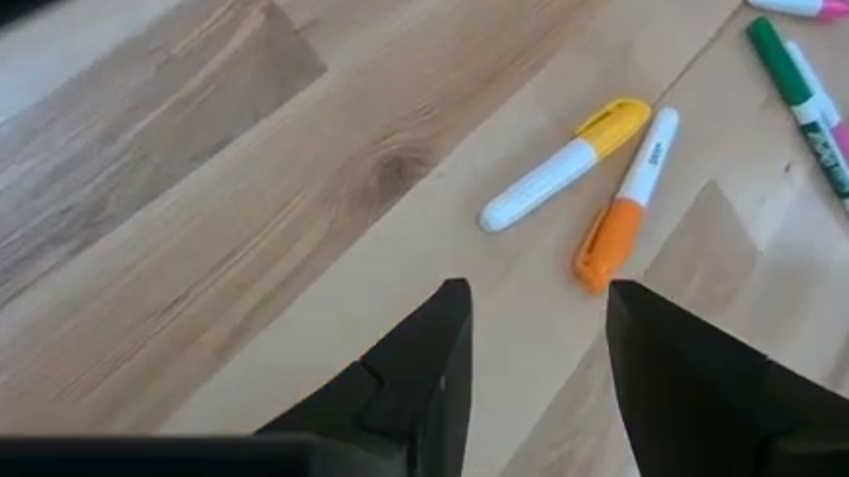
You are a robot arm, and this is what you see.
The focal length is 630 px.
To be in line with the yellow marker located at (566, 161), the fingertips should slide 1.7 cm right.
Distance from the fingertips to the pink marker located at (801, 2): 28.8 cm.
To reach the green marker located at (803, 97), the hand has to go right.
Looking down the gripper's axis, the fingertips are behind the green marker located at (803, 97) by 21.4 cm.
The orange marker located at (627, 198) is located 13.5 cm from the end effector's fingertips.
